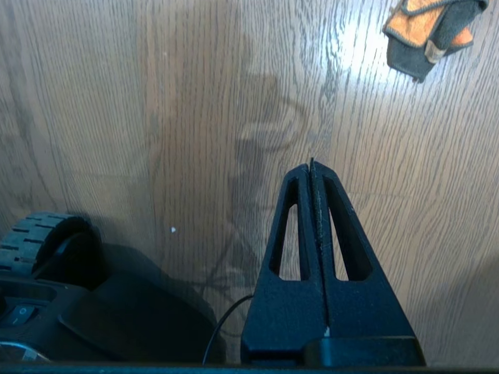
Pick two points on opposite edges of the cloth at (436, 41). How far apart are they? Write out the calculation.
Actual size ≈ 8.7 cm
Edge pixels: (389, 41), (472, 41)
Size in the image = 472 − 389 = 83 px
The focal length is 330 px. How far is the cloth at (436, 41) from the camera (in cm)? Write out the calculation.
Depth = focal length × actual size ÷ size in the image = 330 × 8.7 ÷ 83 = 34.6 cm
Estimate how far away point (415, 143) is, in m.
0.442
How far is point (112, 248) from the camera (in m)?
0.527
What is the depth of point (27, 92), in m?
0.440
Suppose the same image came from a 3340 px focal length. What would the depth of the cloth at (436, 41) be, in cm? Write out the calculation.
Depth = focal length × actual size ÷ size in the image = 3340 × 8.7 ÷ 83 = 350.1 cm
